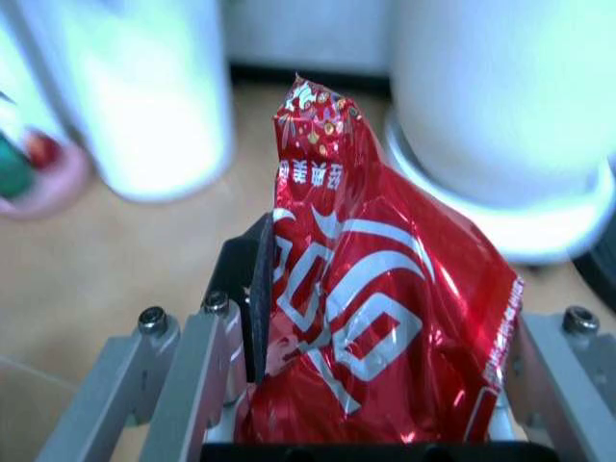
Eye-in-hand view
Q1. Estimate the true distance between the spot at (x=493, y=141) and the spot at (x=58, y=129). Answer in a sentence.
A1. It comes to 0.994 m.

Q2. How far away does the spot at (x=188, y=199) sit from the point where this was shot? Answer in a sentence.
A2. Its depth is about 0.724 m.

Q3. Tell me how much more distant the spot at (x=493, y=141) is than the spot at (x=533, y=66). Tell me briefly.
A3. Around 0.060 m, I think.

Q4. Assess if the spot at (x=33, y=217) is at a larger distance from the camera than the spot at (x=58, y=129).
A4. No.

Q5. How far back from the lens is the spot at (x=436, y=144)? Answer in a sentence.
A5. The depth is 0.489 m.

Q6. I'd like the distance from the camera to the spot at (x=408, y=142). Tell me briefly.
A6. Close to 0.574 m.

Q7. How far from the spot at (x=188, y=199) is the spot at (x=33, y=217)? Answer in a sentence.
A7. I get 0.347 m.

